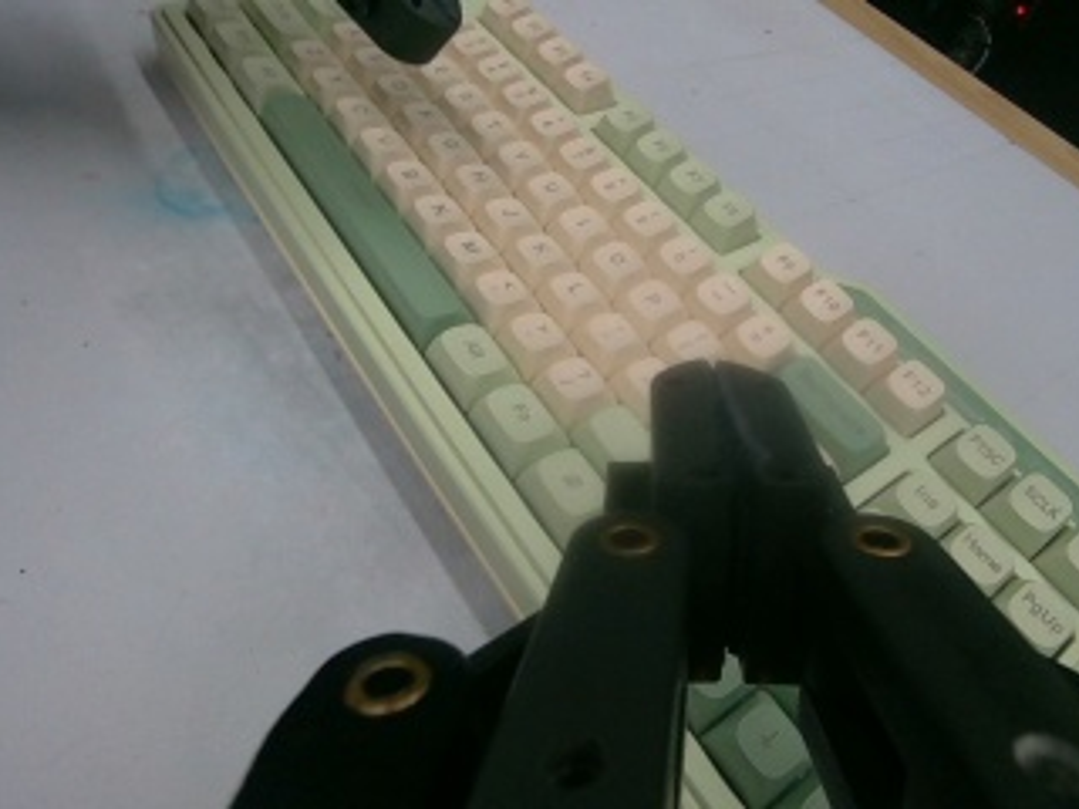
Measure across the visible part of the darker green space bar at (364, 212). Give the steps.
True size ~ 1.6 cm
Edges: (338, 231), (382, 200)
Size in the image = sqrt((382 - 338)**2 + (231 - 200)**2) = 54 px
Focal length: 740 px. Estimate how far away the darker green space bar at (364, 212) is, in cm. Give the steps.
Distance from the camera = focal length * true size / size in the image = 740 * 1.6 / 54 = 21.9 cm
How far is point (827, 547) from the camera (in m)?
0.072
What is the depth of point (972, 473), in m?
0.199
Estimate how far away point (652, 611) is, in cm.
6.4
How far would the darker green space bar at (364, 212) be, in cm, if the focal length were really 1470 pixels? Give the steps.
Distance from the camera = focal length * true size / size in the image = 1470 * 1.6 / 54 = 43.6 cm
